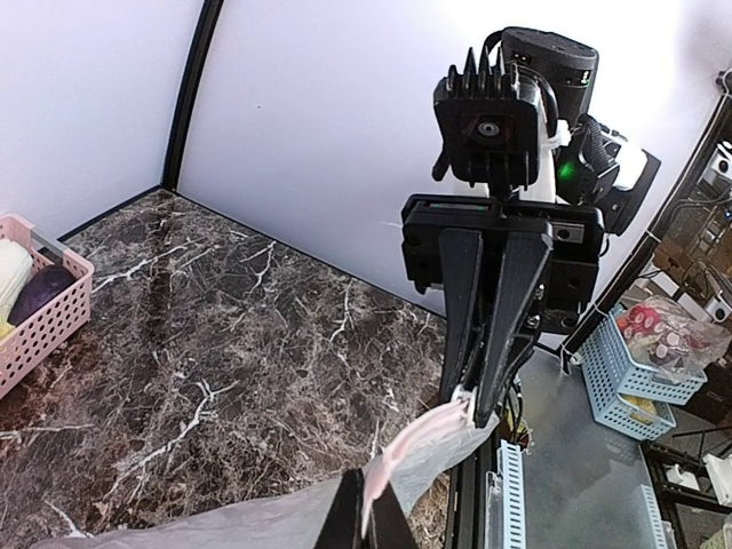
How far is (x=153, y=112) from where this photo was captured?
0.674m

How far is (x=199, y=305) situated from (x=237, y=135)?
402mm

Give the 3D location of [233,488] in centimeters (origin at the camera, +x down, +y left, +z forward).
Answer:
(22.6, 13.0, 36.1)

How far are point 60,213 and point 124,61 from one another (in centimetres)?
28.1

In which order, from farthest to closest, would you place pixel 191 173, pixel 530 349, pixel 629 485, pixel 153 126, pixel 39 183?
pixel 191 173, pixel 153 126, pixel 629 485, pixel 39 183, pixel 530 349

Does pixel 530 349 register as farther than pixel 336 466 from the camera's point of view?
No

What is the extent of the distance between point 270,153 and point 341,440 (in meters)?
0.575

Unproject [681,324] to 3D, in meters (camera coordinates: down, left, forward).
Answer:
(0.094, -0.633, 0.579)

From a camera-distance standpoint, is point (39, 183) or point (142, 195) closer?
point (39, 183)

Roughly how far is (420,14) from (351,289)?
0.530 metres

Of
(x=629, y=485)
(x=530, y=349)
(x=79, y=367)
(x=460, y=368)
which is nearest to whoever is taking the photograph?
(x=460, y=368)

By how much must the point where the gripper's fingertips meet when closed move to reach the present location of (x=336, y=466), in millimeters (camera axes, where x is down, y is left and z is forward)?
(173, 26, 340)

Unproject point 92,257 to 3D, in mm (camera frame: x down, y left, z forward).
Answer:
(-29, 426, 534)

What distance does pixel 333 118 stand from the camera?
2.335 feet

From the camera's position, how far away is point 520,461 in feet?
1.736

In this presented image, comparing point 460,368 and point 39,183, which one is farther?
point 39,183

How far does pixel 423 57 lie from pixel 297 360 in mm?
555

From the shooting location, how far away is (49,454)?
290 millimetres

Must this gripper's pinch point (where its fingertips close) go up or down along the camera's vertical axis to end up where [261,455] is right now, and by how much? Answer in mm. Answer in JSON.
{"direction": "down", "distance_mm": 151}

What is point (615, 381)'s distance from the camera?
0.642 m

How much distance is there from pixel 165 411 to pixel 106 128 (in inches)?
19.60

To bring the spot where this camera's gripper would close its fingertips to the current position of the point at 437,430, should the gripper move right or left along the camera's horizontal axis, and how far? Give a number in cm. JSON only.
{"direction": "right", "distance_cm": 2.3}

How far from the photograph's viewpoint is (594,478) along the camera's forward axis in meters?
0.543

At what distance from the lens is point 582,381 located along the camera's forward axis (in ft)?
2.571

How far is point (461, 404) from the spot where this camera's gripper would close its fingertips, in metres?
0.057

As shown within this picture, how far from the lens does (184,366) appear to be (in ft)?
1.513

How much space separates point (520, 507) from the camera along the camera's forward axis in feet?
1.499
